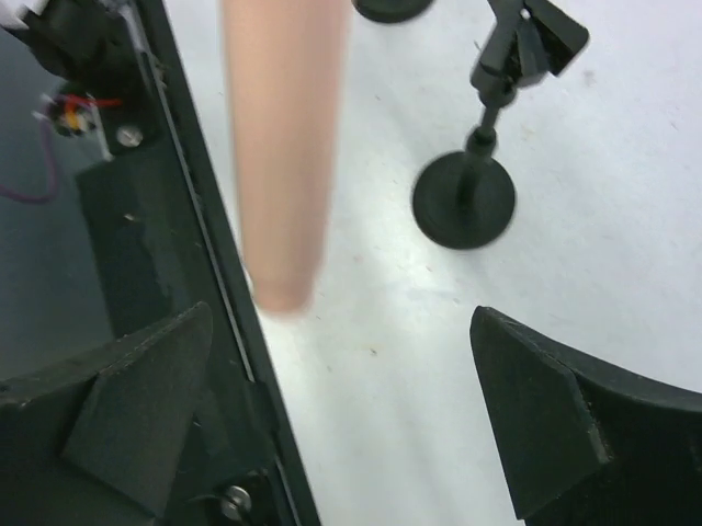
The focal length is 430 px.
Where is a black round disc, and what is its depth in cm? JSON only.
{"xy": [476, 224], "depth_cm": 45.1}
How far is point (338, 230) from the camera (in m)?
0.481
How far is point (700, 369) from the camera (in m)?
0.405
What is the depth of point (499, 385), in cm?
12.2
